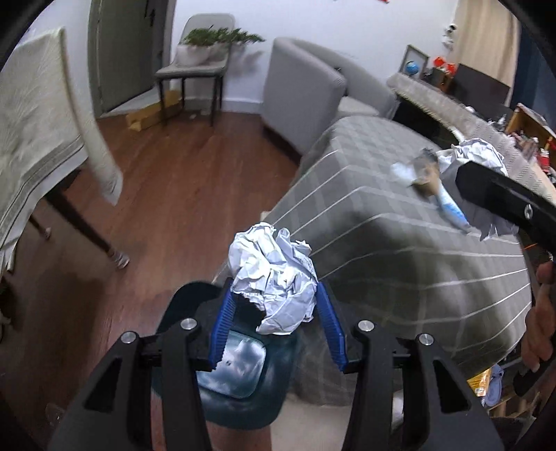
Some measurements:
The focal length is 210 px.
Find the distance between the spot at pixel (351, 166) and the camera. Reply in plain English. The spot at pixel (351, 166) is at a depth of 20cm.
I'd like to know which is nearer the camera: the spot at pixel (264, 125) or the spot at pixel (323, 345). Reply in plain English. Comparing how far the spot at pixel (264, 125) and the spot at pixel (323, 345) are from the camera, the nearer is the spot at pixel (323, 345).
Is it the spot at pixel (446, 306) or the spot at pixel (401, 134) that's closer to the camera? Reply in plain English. The nearer to the camera, of the spot at pixel (446, 306) and the spot at pixel (401, 134), is the spot at pixel (446, 306).
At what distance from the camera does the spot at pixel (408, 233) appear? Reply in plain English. The camera sees the spot at pixel (408, 233) at a depth of 15cm.
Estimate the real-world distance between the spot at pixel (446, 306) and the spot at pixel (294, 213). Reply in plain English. The spot at pixel (294, 213) lies at a distance from the spot at pixel (446, 306) of about 19cm.
